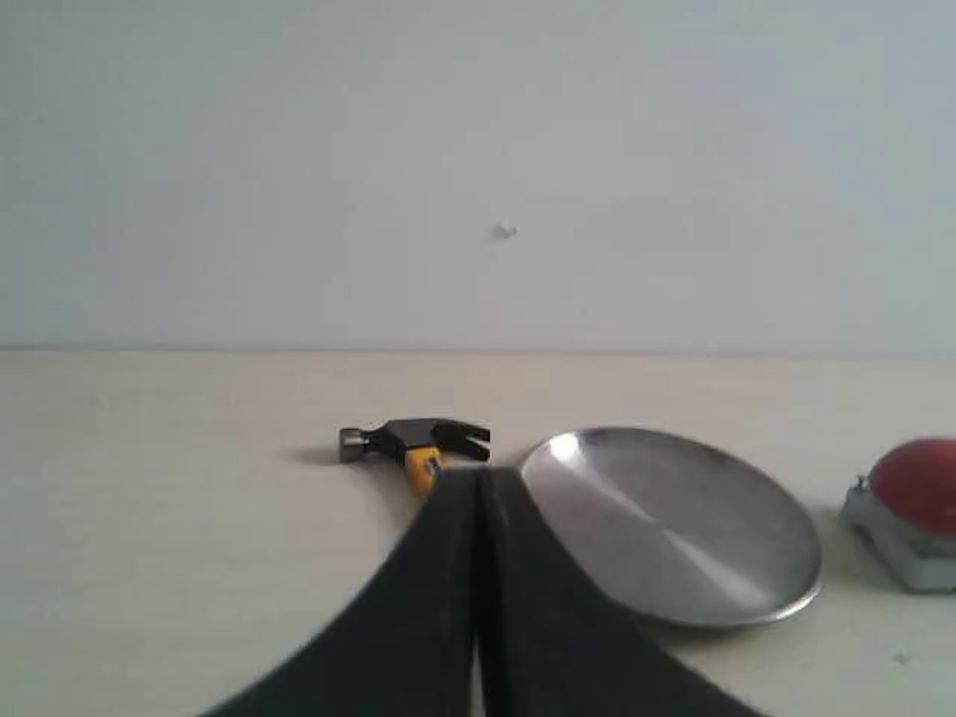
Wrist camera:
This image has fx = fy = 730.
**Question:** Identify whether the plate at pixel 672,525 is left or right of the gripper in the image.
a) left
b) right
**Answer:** b

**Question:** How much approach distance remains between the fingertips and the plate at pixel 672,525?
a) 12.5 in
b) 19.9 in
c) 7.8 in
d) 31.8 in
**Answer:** a

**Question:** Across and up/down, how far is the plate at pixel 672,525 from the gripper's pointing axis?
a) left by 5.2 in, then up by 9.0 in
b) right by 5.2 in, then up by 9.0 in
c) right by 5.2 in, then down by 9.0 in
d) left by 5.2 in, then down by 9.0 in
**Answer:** c

